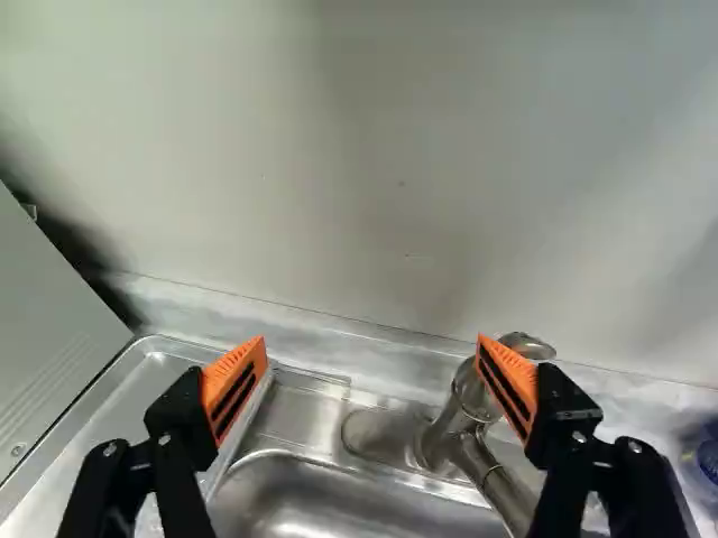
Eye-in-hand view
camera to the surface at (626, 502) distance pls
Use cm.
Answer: Looks like 9.2 centimetres.
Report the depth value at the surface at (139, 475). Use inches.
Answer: The depth is 4.0 inches.
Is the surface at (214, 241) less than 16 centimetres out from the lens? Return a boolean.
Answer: false
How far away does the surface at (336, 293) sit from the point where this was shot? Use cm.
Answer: Maybe 35.0 centimetres.
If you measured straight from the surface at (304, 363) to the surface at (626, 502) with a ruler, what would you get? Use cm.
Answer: I'd say 39.0 centimetres.
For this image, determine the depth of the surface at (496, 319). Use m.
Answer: Depth: 0.324 metres.
